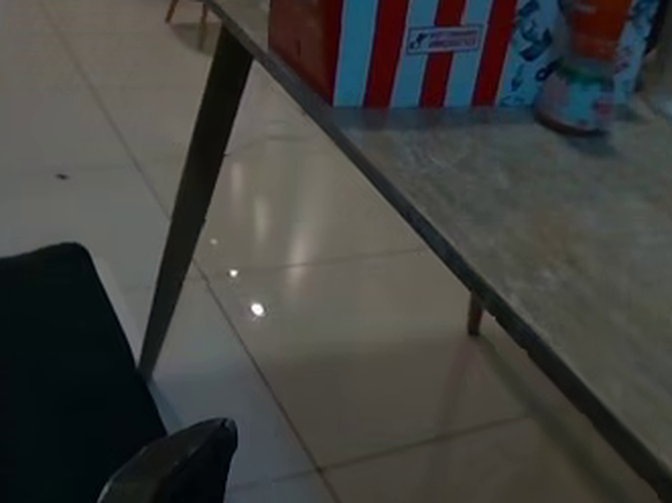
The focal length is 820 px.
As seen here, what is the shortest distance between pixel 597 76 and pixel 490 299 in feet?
0.836

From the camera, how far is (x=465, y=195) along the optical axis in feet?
1.459

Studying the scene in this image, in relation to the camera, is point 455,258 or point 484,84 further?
point 484,84

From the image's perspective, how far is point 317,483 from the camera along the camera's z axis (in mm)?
1138

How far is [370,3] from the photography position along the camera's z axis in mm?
498

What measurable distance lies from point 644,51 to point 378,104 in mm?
255

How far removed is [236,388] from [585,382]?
1.027 meters

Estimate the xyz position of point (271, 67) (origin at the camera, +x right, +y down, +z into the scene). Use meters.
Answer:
(-0.045, -0.130, 0.599)

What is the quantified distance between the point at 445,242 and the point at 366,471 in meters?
0.839

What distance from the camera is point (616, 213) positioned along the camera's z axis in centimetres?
45.6

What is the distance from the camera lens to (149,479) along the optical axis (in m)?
0.086

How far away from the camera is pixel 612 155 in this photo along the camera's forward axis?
1.754 feet

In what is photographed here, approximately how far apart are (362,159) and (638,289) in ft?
0.567

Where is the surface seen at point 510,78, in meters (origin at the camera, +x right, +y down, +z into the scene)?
(0.121, -0.119, 0.566)

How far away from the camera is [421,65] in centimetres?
53.5

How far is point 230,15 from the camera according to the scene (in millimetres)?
669

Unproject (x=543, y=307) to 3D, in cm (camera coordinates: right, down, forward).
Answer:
(9.0, 2.4, 35.0)

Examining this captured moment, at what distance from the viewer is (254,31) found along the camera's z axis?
638 mm

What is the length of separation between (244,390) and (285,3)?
82.5 cm
